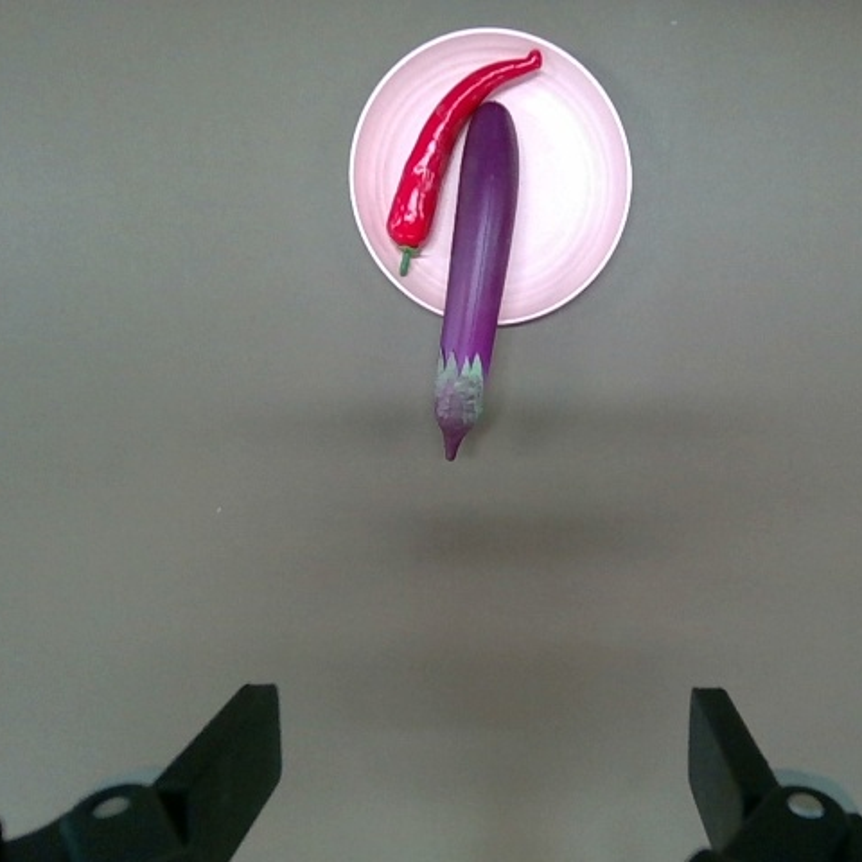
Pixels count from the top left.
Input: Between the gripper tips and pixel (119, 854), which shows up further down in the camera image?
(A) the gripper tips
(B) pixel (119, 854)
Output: B
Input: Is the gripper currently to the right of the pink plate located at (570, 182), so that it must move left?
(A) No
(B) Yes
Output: A
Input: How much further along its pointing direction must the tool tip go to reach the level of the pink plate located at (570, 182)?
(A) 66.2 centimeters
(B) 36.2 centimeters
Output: B
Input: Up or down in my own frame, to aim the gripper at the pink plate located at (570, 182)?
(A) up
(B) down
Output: A
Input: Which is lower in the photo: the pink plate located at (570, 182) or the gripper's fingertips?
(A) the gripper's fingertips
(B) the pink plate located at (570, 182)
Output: A
